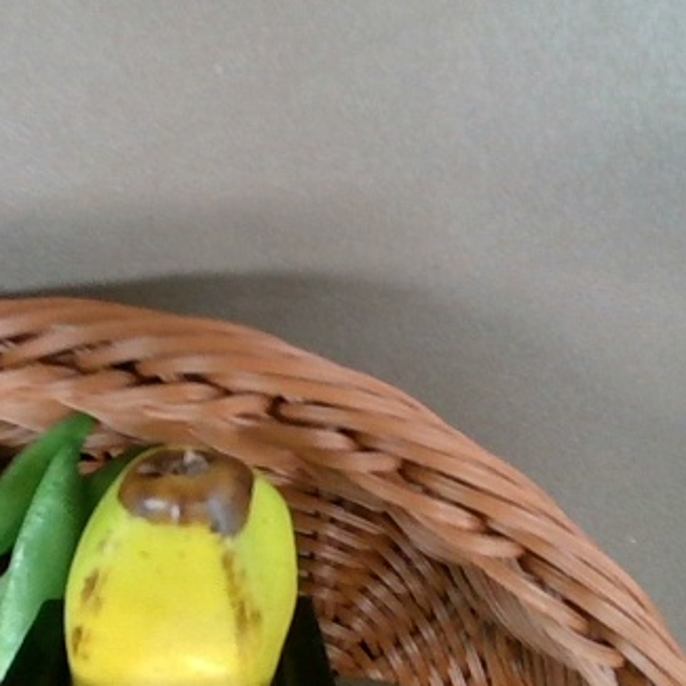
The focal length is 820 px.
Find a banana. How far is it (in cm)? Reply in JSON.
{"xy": [180, 583], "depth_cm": 12.6}
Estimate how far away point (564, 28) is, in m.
0.17
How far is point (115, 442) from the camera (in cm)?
17.1
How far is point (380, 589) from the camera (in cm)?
18.6
